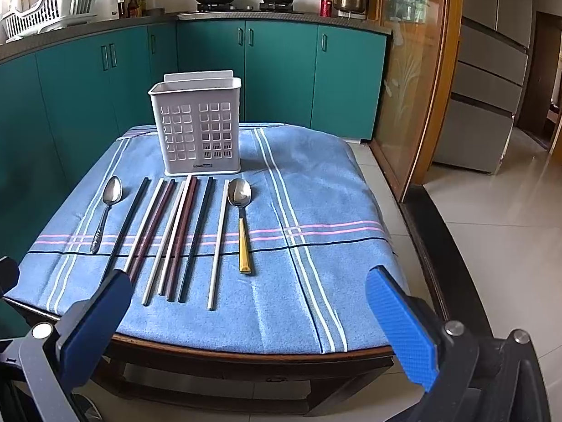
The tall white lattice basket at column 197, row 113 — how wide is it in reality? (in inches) 5.3 in
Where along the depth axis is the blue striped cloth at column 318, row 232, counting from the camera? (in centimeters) 37.6 cm
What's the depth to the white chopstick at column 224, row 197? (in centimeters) 43.5 cm
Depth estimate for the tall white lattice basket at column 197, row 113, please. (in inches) 16.8 in
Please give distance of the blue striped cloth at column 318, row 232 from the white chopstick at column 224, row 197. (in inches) 6.0 in
